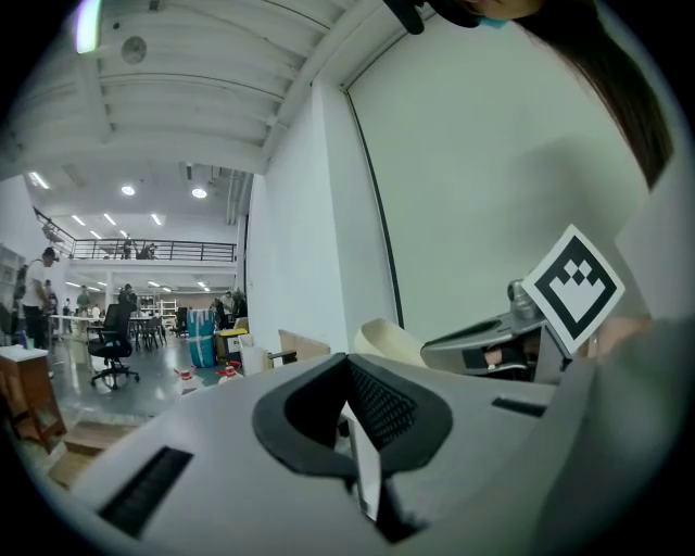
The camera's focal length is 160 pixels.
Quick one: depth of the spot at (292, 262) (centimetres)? Roughly 80.4 cm.
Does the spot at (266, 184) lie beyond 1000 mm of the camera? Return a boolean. True
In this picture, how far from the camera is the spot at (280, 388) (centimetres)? Roughly 6.5 cm.
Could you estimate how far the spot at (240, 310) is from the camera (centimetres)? Roughly 390.4 cm.
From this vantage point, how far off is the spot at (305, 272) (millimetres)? Roughly 691 mm.
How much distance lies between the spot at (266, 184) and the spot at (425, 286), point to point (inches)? Roughly 72.5 in.
